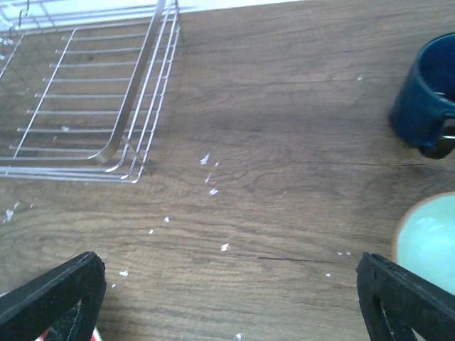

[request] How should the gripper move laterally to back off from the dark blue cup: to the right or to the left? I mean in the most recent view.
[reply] left
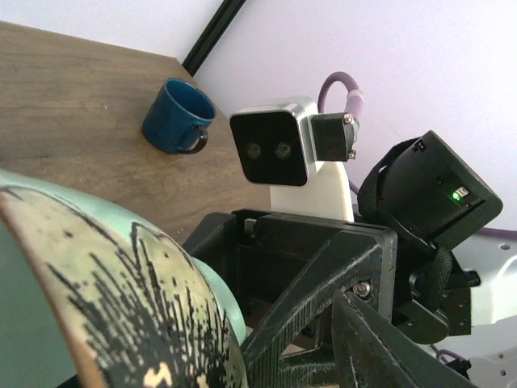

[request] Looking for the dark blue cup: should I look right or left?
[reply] left
